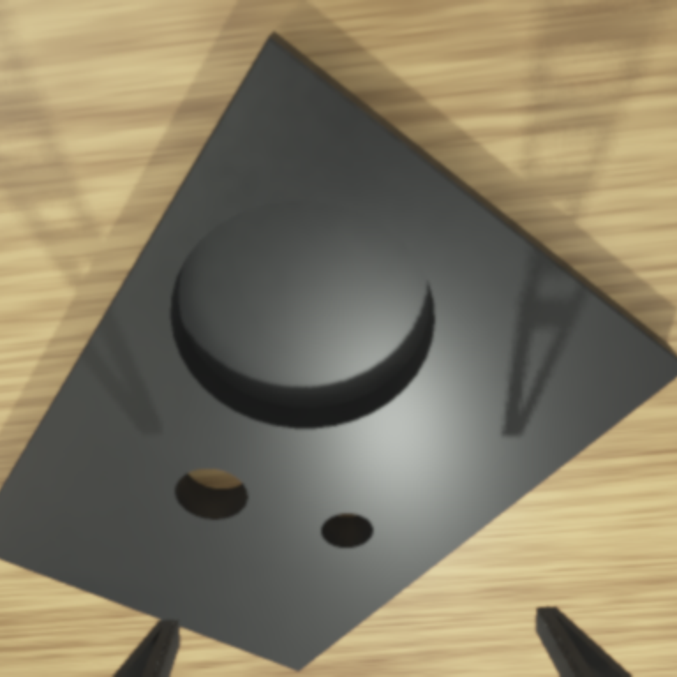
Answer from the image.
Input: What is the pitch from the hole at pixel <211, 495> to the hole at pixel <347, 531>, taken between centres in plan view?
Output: Roughly 3.6 cm.
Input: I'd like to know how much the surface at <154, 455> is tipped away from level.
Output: Roughly 0°.
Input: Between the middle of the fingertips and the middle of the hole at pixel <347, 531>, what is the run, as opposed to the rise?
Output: Roughly 0.9 cm.
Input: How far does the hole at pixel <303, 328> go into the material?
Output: Roughly 0.8 cm.
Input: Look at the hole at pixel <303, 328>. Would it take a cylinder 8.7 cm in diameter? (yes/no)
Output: No.
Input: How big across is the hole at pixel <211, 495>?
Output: Roughly 1.8 cm.
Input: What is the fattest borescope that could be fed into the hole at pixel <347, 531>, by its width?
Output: Roughly 1.4 cm.
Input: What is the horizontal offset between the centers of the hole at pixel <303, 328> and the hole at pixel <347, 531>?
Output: Roughly 6.2 cm.
